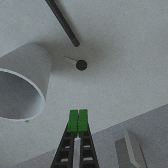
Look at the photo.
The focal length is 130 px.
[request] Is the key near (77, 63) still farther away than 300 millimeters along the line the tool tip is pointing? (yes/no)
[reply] no
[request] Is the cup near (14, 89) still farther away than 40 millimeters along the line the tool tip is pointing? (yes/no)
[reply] yes
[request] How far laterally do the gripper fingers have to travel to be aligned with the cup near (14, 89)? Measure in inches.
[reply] 3.8 left
